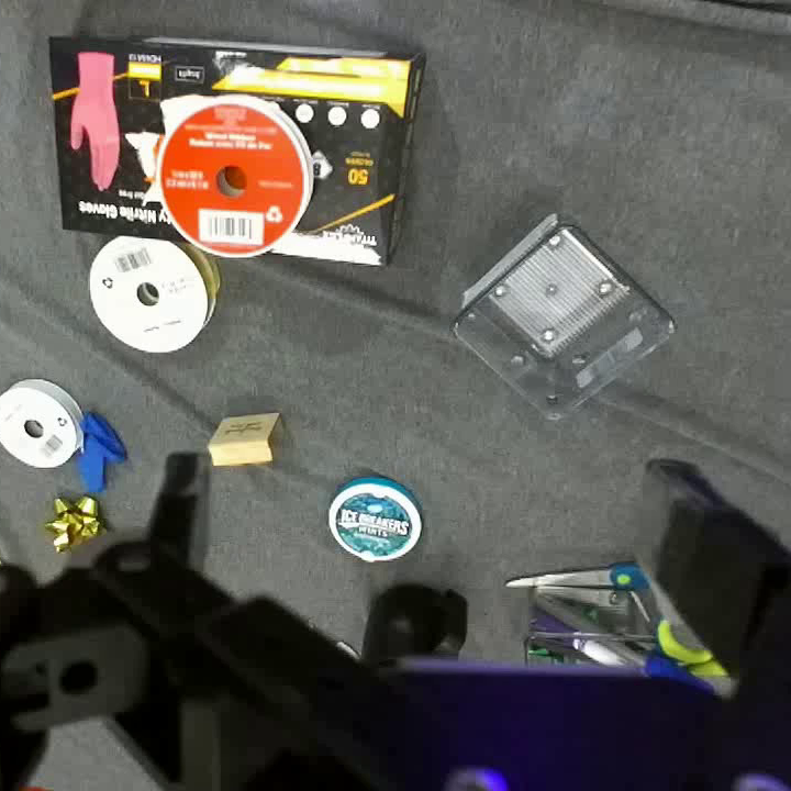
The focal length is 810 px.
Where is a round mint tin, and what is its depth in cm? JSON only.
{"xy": [372, 517], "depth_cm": 69.0}
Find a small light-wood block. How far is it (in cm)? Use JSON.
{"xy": [241, 446], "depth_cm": 64.9}
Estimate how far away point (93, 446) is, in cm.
73.6
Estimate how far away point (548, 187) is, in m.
0.554
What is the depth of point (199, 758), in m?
0.098
